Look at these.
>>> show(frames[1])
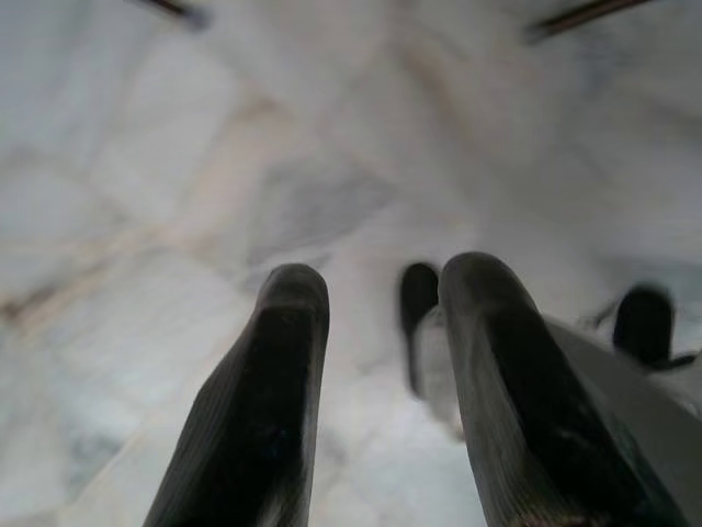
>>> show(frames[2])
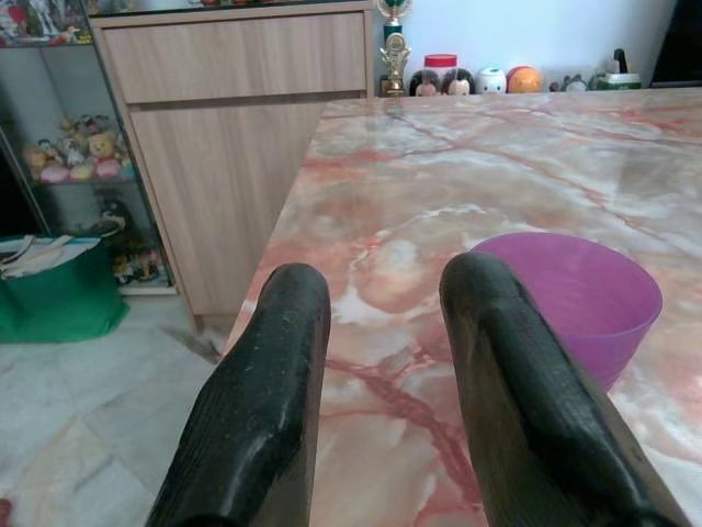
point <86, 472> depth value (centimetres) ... 103
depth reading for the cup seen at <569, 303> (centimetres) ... 21
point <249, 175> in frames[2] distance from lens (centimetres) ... 109
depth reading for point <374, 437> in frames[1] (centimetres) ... 64
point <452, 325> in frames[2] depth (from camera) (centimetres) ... 10
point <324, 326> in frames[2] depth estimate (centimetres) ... 9
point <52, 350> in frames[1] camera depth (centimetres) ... 66
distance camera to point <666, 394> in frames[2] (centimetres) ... 23
